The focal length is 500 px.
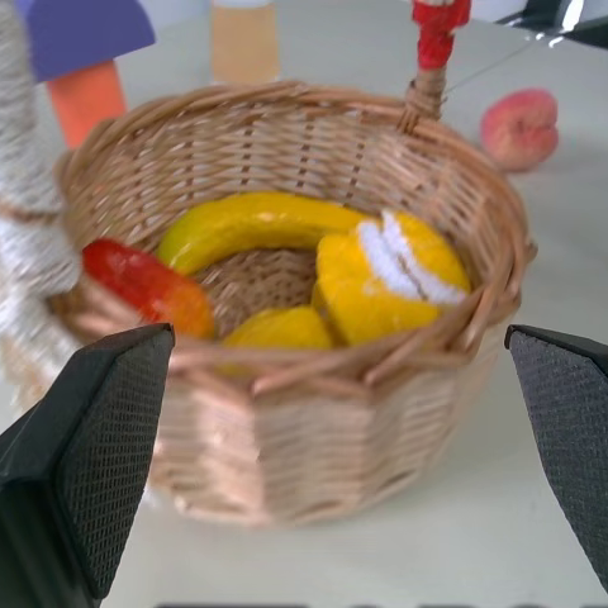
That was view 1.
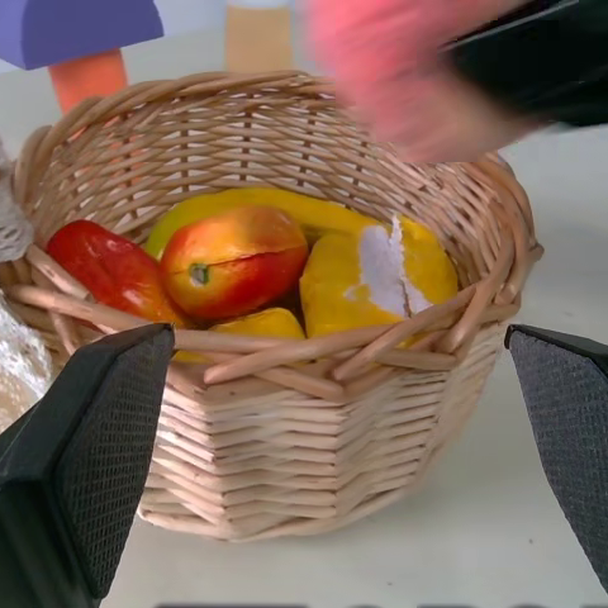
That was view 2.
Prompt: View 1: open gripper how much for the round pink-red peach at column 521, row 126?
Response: approximately 57 mm

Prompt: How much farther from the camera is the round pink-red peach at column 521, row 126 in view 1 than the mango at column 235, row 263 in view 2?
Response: 171 mm

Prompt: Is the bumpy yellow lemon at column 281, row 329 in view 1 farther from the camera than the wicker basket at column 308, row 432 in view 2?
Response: yes

